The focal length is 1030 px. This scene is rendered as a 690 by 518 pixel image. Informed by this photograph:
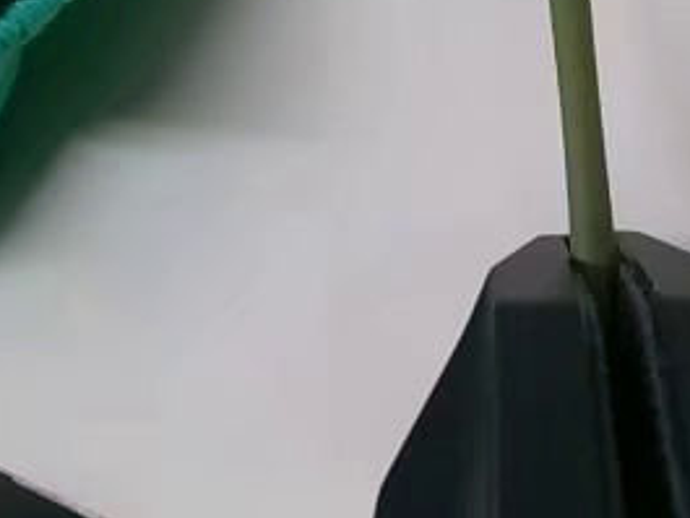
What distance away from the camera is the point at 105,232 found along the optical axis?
0.180 meters

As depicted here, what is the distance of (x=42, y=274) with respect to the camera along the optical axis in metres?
0.188

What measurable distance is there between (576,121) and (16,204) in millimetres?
128

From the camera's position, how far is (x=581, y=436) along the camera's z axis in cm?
6.5

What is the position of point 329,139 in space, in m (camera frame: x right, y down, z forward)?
(-0.002, -0.018, 0.152)

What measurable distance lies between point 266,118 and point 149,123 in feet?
0.079

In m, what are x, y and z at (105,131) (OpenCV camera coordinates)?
(-0.040, -0.022, 0.178)

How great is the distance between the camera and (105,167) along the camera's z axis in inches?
7.05

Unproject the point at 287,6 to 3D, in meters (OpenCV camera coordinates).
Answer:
(-0.009, -0.038, 0.156)

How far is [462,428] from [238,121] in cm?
10.3

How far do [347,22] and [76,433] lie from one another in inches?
3.41

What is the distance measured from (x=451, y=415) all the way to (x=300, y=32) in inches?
3.80

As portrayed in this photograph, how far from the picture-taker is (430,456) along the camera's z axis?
69 mm

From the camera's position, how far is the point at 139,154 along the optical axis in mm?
175

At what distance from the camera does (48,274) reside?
18.8 cm

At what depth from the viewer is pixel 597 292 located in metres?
0.084

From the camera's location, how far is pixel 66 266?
0.185 meters
